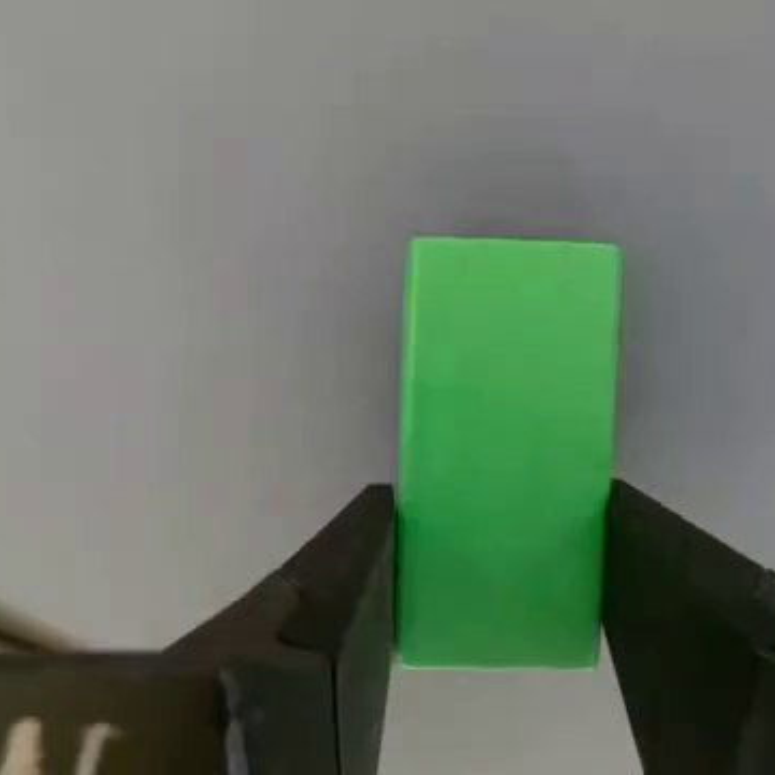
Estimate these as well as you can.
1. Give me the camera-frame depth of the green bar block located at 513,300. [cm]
10.0 centimeters
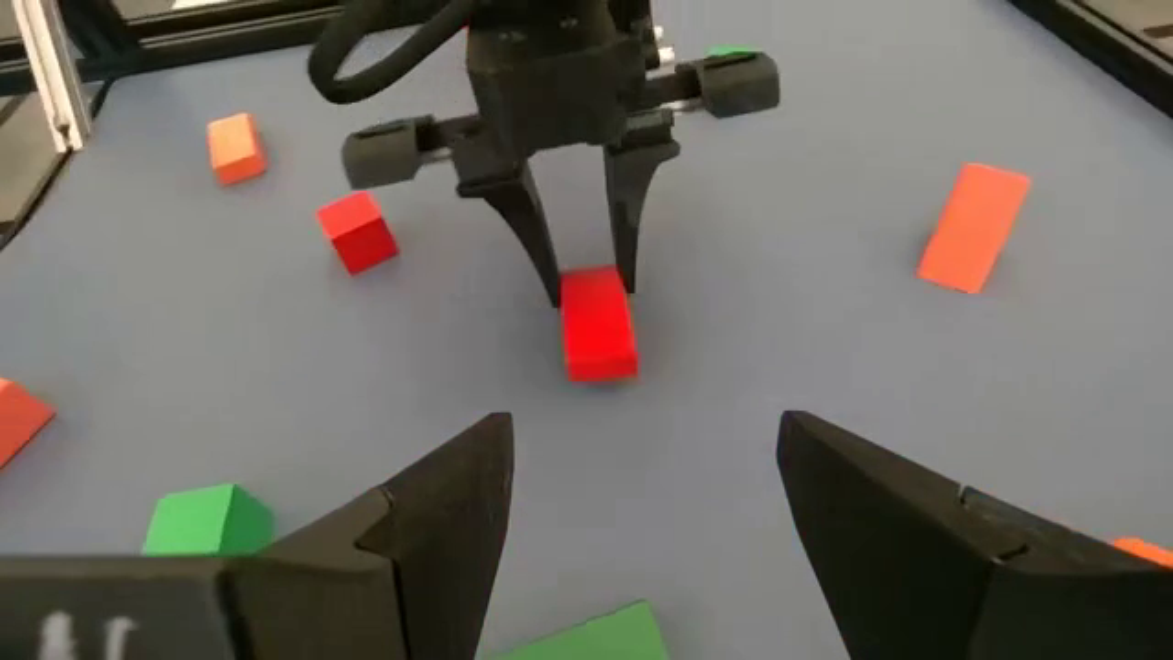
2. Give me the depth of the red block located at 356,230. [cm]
31.1 centimeters
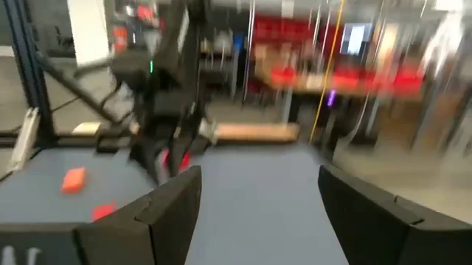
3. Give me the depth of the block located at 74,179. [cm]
46.3 centimeters
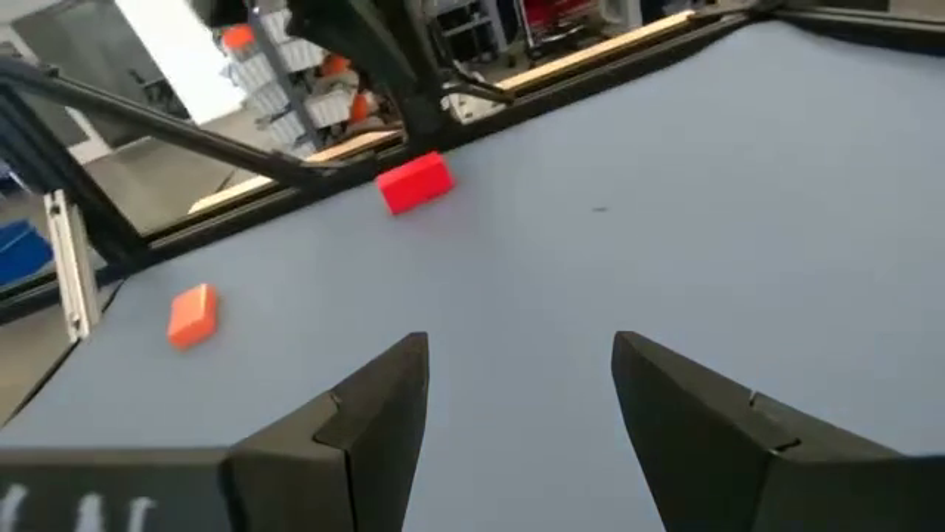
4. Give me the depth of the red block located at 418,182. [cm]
40.6 centimeters
